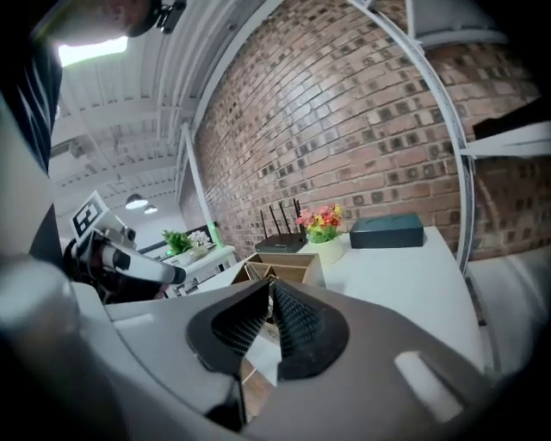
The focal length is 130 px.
pixel of the container - column 294, row 270
